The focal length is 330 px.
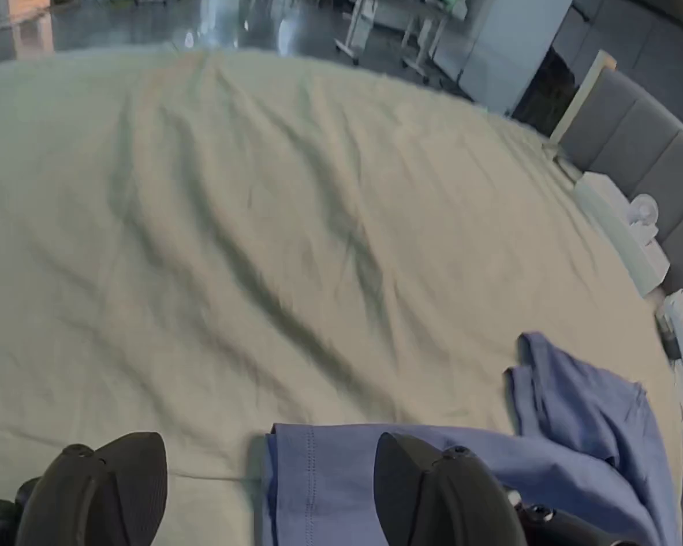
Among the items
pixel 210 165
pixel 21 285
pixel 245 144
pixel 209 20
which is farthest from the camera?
pixel 209 20

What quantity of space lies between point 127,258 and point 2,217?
0.147 m

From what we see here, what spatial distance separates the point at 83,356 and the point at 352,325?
0.179m

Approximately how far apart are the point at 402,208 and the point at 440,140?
25.4 cm

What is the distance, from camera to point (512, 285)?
333 mm

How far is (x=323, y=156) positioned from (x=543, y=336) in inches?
11.97

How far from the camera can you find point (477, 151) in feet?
1.810

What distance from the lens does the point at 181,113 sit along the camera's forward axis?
0.342m

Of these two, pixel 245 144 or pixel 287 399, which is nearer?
pixel 287 399

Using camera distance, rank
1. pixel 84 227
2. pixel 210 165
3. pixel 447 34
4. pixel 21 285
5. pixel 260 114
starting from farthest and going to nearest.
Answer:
pixel 447 34 > pixel 260 114 > pixel 210 165 > pixel 84 227 > pixel 21 285

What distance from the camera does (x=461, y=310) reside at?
27.9 cm

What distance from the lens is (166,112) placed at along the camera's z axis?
1.104ft

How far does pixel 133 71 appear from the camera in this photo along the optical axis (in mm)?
406

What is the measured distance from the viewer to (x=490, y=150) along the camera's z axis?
1.914 feet

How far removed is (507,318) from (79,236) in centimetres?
38.2

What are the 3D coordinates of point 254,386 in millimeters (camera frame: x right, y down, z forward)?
(-49, 66, 178)

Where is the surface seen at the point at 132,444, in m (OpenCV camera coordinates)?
(-0.063, 0.054, 0.078)

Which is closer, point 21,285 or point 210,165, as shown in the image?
point 21,285

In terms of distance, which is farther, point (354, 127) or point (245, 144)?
point (354, 127)

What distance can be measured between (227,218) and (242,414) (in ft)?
0.514

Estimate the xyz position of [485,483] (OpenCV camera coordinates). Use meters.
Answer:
(0.039, 0.052, 0.068)

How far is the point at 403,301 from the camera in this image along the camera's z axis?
0.853ft

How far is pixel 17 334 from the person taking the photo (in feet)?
0.441
